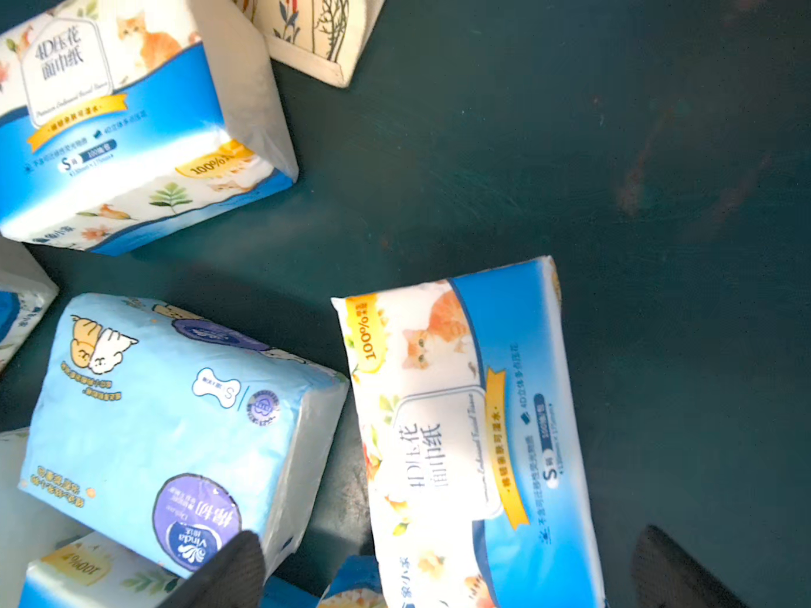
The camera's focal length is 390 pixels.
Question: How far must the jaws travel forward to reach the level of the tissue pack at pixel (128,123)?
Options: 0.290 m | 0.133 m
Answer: 0.133 m

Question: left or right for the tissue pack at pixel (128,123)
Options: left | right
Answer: left

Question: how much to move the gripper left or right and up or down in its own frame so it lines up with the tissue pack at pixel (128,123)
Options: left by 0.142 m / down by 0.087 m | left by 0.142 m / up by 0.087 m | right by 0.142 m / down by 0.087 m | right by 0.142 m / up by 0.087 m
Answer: left by 0.142 m / up by 0.087 m

